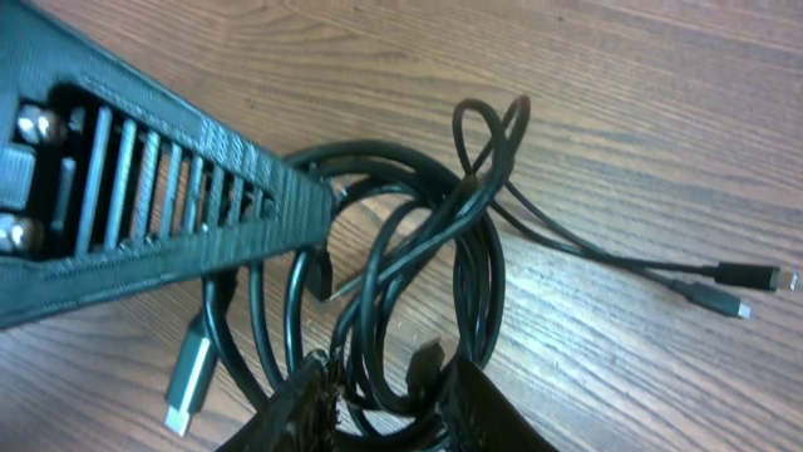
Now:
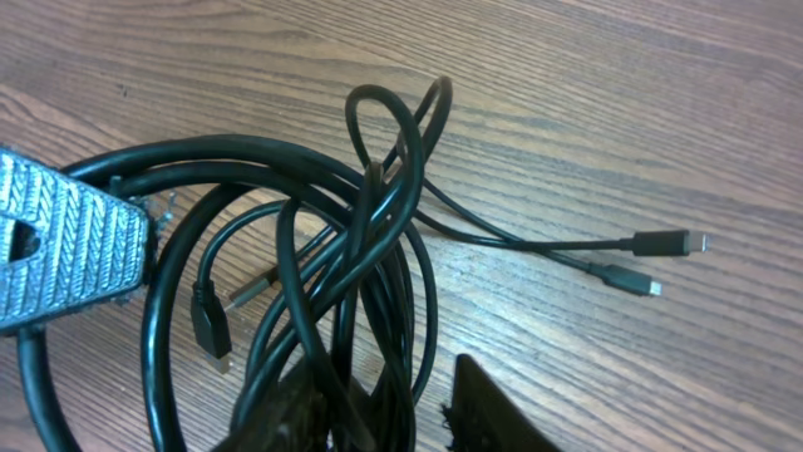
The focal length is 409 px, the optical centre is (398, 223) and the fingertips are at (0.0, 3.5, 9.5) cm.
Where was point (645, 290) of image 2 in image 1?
[732, 311]
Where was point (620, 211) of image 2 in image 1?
[708, 227]
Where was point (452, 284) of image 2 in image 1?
[532, 286]
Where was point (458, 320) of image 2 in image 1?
[536, 320]
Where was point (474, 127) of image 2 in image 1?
[559, 141]
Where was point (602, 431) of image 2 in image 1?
[680, 441]
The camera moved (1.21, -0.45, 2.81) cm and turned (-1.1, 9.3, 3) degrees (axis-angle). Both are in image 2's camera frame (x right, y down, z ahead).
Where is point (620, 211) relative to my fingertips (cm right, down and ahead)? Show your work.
Same point in image 1: (708, 227)
Lens distortion: small
Without the rotation = (708, 227) rotated by (1.1, -9.3, -3) degrees = (614, 206)
Parallax in x = 614 − 620 = -6 px, too small to triangulate
Depth ≈ 24.6 cm
Right of the camera = (x − centre x) × depth ÷ focal length = (620 − 398) × 24.6 ÷ 409 = 13.4 cm
Down from the camera = (y − centre y) × depth ÷ focal length = (211 − 223) × 24.6 ÷ 409 = -0.7 cm
From the fingertips = (right, down, depth) − fingertips = (13.4, -0.7, 24.6) − (0.0, 3.5, 9.5) = (13.4, -4.2, 15.1) cm
Between the fingers? no
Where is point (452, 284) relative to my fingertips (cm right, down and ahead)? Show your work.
Same point in image 1: (532, 286)
Lens distortion: small
Without the rotation = (532, 286) rotated by (1.1, -9.3, -3) degrees = (464, 271)
Parallax in y = 271 − 284 = -13 px
Pixels from centre = 271 − 223 = 48 px
Depth = (focal length × move down − pixels from centre × move ahead) ÷ parallax = (409 × (-0.45) − 48 × 2.81) ÷ (-13) = (-184.05 − 134.88) ÷ (-13) = -318.93 ÷ (-13) = 24.5 cm
Right of the camera = (x − centre x) × depth ÷ focal length = (452 − 398) × 24.5 ÷ 409 = 3.2 cm
Down from the camera = (y − centre y) × depth ÷ focal length = (284 − 223) × 24.5 ÷ 409 = 3.7 cm
From the fingertips = (right, down, depth) − fingertips = (3.2, 3.7, 24.5) − (0.0, 3.5, 9.5) = (3.2, 0.2, 15.0) cm
Between the fingers? no
